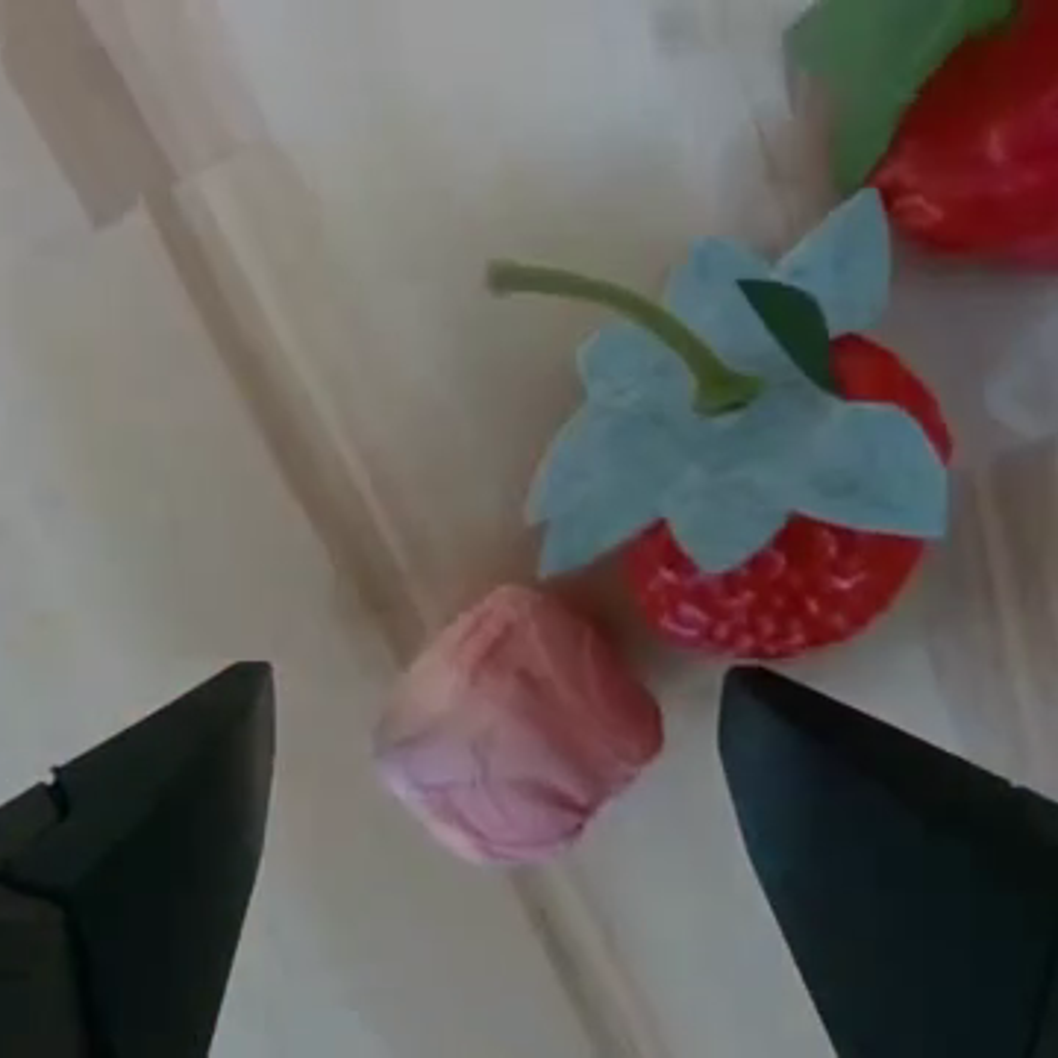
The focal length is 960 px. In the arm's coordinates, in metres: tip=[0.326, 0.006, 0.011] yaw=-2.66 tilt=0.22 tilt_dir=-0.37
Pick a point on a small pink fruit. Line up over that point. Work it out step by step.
Small pink fruit: pixel (515, 762)
Going straight down, the gripper lands at: (501, 706)
Gap right in the picture ≈ 0.001 m
Gap up in the picture ≈ -0.002 m
Picture right, in the arm's axes = (cos(yaw), sin(yaw)) = (cos(-2.66), sin(-2.66)) = (-0.886, -0.463)
Picture up, in the arm's axes = (-sin(yaw), cos(yaw)) = (0.463, -0.886)
Move = gap right × picture right + gap up × picture up = 0.001 × (-0.886, -0.463) + (-0.002) × (0.463, -0.886) = (-0.002, 0.001) m
Target = tip + move = (0.326, 0.006) + (-0.002, 0.001) = (0.324, 0.007) m
Distance to move = √((-0.002)² + 0.001²) = 0.002 m
Lined up already (within 0.02 m)? 0.002 < 0.02, so yes
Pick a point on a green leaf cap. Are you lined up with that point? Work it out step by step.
Green leaf cap: pixel (724, 465)
Going straight down, the gripper lands at: (501, 706)
Gap right in the picture ≈ 0.019 m
Gap up in the picture ≈ 0.031 m
Picture right, in the arm's axes = (cos(yaw), sin(yaw)) = (cos(-2.66), sin(-2.66)) = (-0.886, -0.463)
Picture up, in the arm's axes = (-sin(yaw), cos(yaw)) = (0.463, -0.886)
Move = gap right × picture right + gap up × picture up = 0.019 × (-0.886, -0.463) + 0.031 × (0.463, -0.886) = (-0.002, -0.036) m
Target = tip + move = (0.326, 0.006) + (-0.002, -0.036) = (0.324, -0.030) m
Distance to move = √((-0.002)² + (-0.036)²) = 0.036 m
Lined up (within 0.02 m)? 0.036 ≥ 0.02, so no
